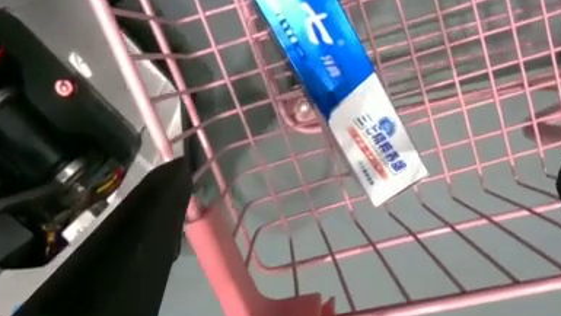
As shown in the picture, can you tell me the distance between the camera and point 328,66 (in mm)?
292

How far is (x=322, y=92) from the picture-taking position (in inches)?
11.58

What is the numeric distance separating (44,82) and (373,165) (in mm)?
601

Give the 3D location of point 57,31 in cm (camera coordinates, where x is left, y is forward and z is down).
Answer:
(30.9, 71.5, -17.4)

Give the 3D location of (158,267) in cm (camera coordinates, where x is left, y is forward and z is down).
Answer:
(2.8, 11.0, 2.5)

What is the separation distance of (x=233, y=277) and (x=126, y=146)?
55.1cm

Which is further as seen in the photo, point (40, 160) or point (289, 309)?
point (40, 160)

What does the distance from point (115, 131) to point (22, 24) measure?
0.187 m

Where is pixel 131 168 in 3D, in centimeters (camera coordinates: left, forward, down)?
(22.6, 75.4, 1.8)

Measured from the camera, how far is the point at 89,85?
728 millimetres

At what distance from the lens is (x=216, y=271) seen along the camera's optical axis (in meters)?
0.250

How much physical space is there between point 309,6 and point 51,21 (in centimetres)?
55.1

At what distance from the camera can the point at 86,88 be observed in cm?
73.0

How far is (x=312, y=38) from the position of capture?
28.8 centimetres

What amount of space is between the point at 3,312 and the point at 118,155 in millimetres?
343

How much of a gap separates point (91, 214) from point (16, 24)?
1.011ft

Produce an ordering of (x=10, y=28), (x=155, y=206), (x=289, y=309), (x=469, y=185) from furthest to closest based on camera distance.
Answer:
(x=469, y=185) → (x=10, y=28) → (x=289, y=309) → (x=155, y=206)

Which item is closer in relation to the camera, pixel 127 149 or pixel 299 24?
pixel 299 24

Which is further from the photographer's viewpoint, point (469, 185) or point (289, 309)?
point (469, 185)

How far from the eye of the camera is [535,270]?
0.964m

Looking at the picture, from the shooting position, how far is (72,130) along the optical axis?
766 millimetres

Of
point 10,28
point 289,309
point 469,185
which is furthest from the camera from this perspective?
point 469,185

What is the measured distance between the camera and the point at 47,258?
33.68 inches
